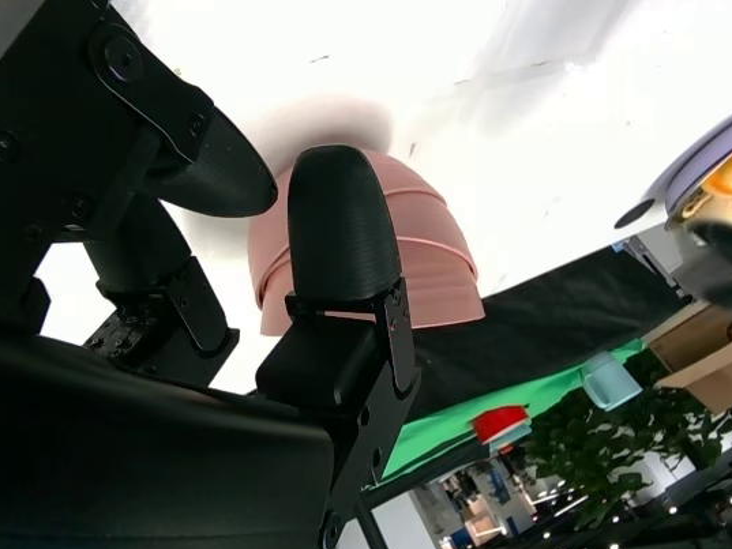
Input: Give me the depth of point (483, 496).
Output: about 5.28 metres
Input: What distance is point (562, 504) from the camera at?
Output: about 5.10 metres
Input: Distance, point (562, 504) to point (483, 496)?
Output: about 0.74 metres
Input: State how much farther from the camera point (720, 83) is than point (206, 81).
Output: about 0.29 metres
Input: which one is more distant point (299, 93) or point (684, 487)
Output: point (684, 487)
